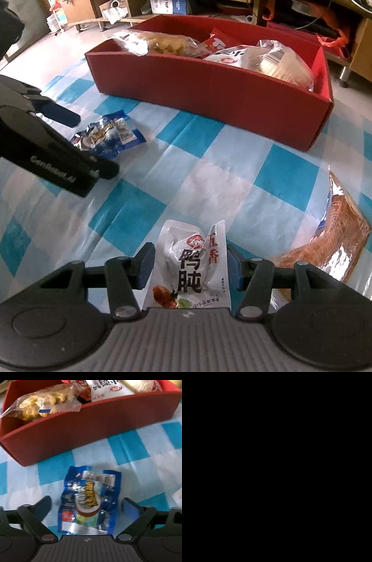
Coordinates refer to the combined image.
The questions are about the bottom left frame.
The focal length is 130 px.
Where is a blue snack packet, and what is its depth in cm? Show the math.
Pixel: (89, 489)
Edge pixels: (61, 497), (117, 505)
Apparent size = √((117 − 61)² + (505 − 497)²) = 57 px
Real size ≈ 6.5 cm
Distance from the camera = focal length × real size ÷ apparent size = 130 × 6.5 ÷ 57 = 14.8 cm
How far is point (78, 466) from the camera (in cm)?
15.9
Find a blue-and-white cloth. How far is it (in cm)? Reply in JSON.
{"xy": [1, 483], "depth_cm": 17.1}
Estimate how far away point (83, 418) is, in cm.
14.1
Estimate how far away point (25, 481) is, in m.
0.171
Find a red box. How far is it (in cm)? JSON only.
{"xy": [87, 428], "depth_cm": 15.9}
